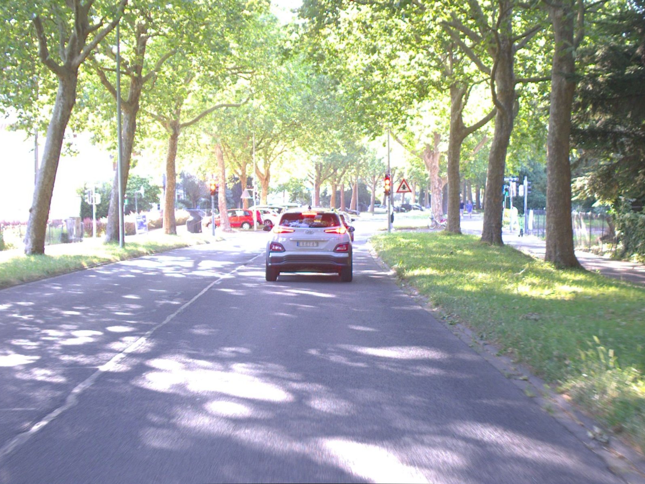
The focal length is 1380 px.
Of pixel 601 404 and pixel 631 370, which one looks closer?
pixel 601 404

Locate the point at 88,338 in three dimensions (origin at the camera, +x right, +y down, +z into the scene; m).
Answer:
(-2.68, 1.09, 15.76)

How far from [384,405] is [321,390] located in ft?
3.38

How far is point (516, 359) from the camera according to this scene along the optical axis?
13.5m

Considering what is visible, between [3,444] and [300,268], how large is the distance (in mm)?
19804

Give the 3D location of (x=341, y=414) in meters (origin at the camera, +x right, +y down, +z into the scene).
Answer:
(0.14, 1.26, 10.17)

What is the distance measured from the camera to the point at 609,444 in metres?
8.83

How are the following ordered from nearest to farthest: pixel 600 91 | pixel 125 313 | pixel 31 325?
pixel 31 325 < pixel 125 313 < pixel 600 91

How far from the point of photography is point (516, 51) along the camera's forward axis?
45404 mm

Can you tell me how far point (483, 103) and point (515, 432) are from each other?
5924 cm

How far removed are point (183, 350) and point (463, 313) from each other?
220 inches

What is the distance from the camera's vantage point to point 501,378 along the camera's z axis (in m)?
12.2

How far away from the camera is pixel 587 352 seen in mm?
12481

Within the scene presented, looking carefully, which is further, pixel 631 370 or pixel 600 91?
pixel 600 91

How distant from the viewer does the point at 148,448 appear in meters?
8.62

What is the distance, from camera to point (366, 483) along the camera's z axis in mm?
7590

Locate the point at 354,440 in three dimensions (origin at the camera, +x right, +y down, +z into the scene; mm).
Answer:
(211, 1288, 9036)

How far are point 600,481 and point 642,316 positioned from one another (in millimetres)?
8993

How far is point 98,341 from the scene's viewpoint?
15.3m

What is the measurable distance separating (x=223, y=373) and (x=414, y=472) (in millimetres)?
4708

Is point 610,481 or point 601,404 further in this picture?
point 601,404

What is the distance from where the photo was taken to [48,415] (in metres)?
9.96

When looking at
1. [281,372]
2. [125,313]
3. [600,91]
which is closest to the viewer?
[281,372]
